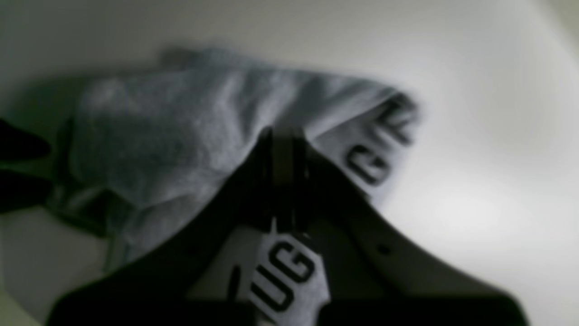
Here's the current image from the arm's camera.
* **the surface at (52, 136) camera range:** 7.8 inches
* **range the shirt @ (158, 136) to the surface at (144, 18):** 4.2 inches
* **depth to the shirt @ (158, 136):** 8.0 inches
* **the surface at (546, 26) depth from viewpoint:** 12.1 inches
* **larger camera distance the surface at (161, 258) or the surface at (82, 279):** The surface at (82, 279)
* **d(the surface at (82, 279), the surface at (7, 95)):** 6.2 inches
* **true distance the surface at (102, 232) to the surface at (52, 136):** 3.4 inches
* **the surface at (144, 18) depth estimate:** 8.5 inches
